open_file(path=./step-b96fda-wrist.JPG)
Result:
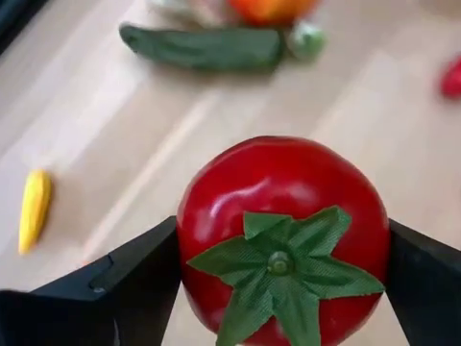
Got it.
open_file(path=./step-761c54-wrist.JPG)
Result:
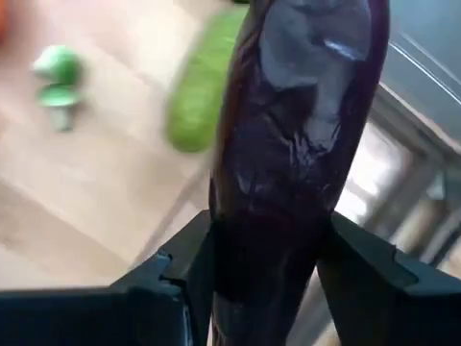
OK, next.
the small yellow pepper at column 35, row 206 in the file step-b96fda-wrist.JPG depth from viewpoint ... 248 millimetres
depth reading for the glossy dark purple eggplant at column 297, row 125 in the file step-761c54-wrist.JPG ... 80 millimetres
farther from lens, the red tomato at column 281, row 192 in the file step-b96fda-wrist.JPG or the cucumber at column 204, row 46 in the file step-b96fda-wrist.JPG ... the cucumber
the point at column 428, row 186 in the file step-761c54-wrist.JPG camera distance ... 287 millimetres
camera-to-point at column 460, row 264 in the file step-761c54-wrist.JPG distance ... 321 millimetres
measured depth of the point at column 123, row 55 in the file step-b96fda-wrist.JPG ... 263 millimetres
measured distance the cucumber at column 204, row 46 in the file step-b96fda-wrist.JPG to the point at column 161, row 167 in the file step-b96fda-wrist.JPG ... 101 millimetres
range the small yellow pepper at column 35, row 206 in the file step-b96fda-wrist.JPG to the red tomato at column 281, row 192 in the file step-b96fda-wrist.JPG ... 234 millimetres
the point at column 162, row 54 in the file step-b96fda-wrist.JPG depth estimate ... 236 millimetres
